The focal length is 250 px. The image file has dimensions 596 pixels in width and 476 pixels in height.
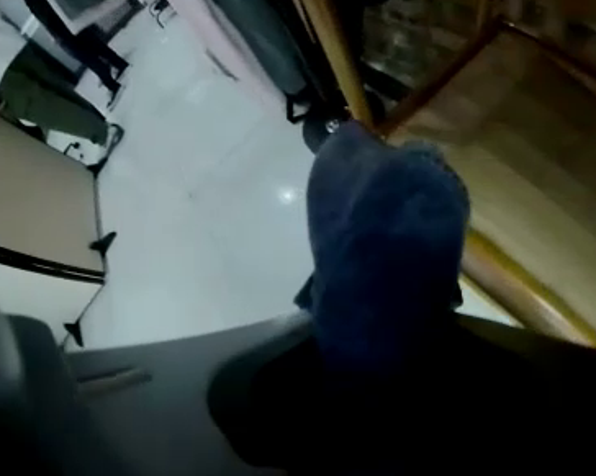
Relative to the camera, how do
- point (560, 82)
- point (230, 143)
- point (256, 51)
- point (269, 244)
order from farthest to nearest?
1. point (230, 143)
2. point (269, 244)
3. point (256, 51)
4. point (560, 82)

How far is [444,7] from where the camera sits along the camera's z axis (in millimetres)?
274

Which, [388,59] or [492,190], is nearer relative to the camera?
[492,190]

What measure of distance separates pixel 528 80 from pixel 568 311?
0.876 ft

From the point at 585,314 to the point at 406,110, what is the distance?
275 millimetres

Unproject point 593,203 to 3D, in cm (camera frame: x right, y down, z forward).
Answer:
(27.9, -1.9, 12.7)

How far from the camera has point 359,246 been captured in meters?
0.072

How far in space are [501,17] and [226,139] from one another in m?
1.051

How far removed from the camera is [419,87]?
21.9 centimetres

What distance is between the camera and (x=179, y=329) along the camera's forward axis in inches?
37.87

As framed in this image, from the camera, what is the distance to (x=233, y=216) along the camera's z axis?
3.042 ft

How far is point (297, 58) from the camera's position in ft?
1.578

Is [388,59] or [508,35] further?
[388,59]

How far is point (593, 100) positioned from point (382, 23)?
1.750ft

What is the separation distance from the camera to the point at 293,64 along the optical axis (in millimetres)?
490

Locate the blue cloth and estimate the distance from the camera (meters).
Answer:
[382,229], 0.068 meters

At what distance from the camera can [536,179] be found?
0.522ft

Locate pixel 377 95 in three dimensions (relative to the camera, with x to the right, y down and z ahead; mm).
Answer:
(257, -501, 743)
